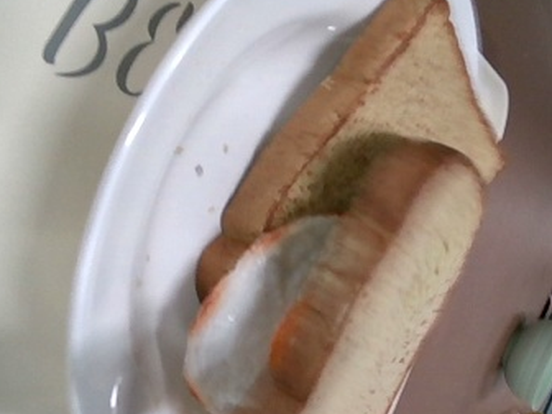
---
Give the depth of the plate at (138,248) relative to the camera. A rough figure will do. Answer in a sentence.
The camera's distance to the plate at (138,248) comes out to 18 cm.
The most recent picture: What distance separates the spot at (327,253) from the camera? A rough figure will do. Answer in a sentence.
The camera sees the spot at (327,253) at a depth of 21 cm.
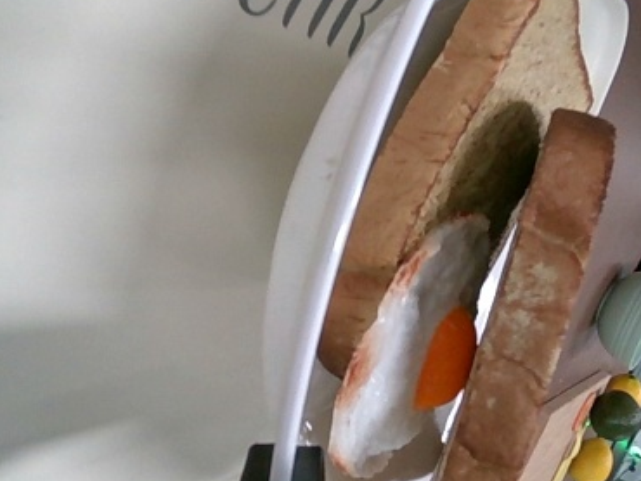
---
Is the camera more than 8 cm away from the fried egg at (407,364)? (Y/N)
Y.
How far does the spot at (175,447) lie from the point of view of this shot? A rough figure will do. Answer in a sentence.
Measured from the camera, the spot at (175,447) is 24 cm away.
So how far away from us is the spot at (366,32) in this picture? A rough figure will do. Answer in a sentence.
The estimated depth of the spot at (366,32) from the camera is 22 cm.
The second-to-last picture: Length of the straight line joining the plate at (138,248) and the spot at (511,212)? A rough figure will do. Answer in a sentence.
From the plate at (138,248) to the spot at (511,212) it is 48 cm.
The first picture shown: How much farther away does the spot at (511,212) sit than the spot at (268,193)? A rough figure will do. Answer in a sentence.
The front-to-back separation from the spot at (268,193) back to the spot at (511,212) is 37 cm.
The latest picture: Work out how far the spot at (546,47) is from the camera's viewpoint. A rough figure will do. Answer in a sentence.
The spot at (546,47) appears at a camera distance of 18 cm.
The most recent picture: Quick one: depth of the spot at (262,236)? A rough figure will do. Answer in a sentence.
Along the camera's viewing axis, the spot at (262,236) is 23 cm out.
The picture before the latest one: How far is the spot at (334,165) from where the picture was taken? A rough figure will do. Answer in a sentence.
The spot at (334,165) is at a depth of 22 cm.
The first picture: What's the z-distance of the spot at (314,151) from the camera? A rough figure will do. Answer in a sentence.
The camera sees the spot at (314,151) at a depth of 21 cm.
